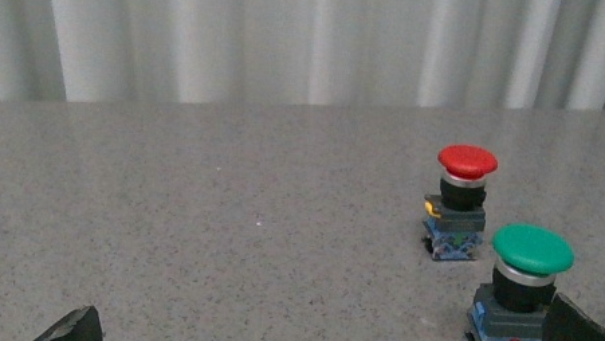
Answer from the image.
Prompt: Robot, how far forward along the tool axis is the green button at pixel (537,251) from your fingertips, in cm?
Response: 13.7

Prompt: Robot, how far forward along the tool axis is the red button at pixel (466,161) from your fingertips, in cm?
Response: 24.0

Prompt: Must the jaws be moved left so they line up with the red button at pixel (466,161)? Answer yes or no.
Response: no

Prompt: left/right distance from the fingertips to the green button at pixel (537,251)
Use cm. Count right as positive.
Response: 12.5

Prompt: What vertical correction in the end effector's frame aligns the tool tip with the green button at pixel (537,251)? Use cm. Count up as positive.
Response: -8.0

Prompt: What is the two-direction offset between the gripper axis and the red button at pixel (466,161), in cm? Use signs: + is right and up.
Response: 12.4, -8.0

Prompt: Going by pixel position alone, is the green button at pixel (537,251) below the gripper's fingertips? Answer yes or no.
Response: no

